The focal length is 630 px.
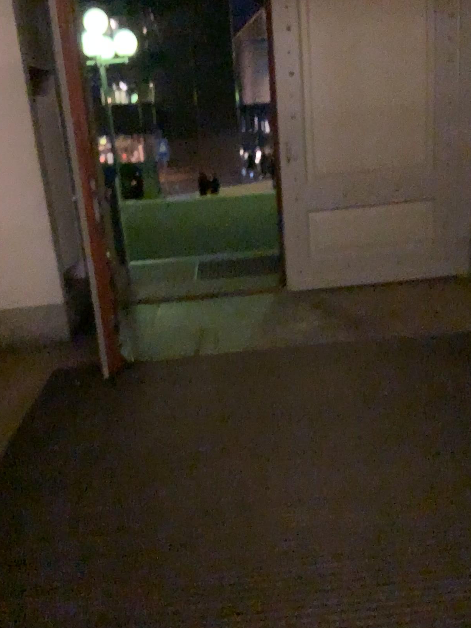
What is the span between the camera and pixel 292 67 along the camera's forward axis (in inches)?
181

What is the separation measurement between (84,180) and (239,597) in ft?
7.51

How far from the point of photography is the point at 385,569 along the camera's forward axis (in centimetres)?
210

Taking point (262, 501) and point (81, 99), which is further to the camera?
point (81, 99)

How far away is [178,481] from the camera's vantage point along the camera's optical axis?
2701 millimetres

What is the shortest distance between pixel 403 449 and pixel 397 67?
10.1ft

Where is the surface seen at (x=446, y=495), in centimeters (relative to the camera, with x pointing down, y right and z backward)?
(71, 82, -244)

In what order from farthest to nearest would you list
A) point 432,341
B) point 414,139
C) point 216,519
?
1. point 414,139
2. point 432,341
3. point 216,519

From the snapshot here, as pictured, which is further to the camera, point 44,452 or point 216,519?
point 44,452

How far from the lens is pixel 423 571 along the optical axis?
207cm

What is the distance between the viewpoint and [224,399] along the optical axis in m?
3.41

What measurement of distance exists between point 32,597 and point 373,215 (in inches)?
147

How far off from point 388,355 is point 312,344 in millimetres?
518

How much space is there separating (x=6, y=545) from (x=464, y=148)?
13.6ft

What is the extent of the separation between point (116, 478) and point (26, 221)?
2.09 meters

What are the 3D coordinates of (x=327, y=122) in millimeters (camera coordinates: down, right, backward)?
(-1458, 697, -4704)

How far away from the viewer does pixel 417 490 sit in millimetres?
2497

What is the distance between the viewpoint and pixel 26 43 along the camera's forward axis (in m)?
3.91

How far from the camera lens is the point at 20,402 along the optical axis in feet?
11.8

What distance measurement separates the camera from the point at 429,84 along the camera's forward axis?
462 centimetres

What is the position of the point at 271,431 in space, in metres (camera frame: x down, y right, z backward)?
(0.57, 0.17, -3.04)

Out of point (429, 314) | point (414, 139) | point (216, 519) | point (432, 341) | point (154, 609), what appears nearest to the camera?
point (154, 609)
